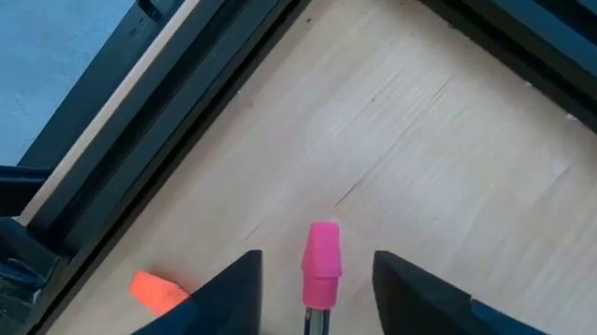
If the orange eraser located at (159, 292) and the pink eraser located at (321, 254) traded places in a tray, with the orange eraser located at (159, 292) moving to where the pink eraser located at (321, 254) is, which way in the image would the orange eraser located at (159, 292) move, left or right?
right

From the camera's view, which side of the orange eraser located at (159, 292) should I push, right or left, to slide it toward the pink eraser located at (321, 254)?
left

